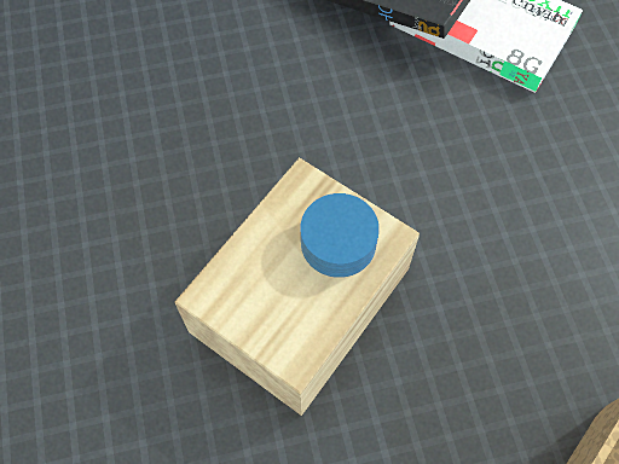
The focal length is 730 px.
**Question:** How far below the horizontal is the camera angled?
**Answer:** around 64°

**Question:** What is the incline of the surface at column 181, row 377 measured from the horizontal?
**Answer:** around 0°

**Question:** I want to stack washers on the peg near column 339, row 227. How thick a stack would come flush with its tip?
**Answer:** around 11 mm

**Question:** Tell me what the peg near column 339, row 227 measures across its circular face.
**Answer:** around 26 mm

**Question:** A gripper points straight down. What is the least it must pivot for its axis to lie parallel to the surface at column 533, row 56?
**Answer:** around 90°

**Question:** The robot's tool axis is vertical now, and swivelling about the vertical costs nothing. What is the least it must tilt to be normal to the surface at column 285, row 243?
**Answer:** around 0°

